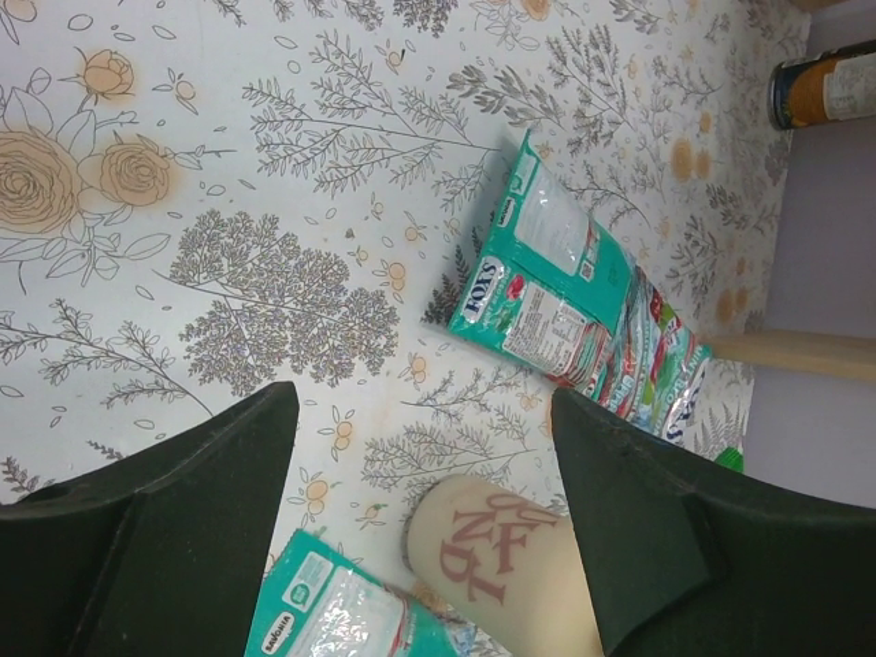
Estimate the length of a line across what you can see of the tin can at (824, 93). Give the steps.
Physical span: about 6.8 cm
Edges: (818, 54), (829, 121)
Span in the image = sqrt((829 - 818)^2 + (121 - 54)^2) = 68 px
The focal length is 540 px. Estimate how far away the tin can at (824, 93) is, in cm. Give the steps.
Depth = focal length * physical span / span in the image = 540 * 6.8 / 68 = 54.0 cm
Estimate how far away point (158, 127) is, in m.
0.231
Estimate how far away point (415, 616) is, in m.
0.332
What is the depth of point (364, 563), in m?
0.326
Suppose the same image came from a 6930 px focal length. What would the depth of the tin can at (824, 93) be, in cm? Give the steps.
Depth = focal length * physical span / span in the image = 6930 * 6.8 / 68 = 693.0 cm
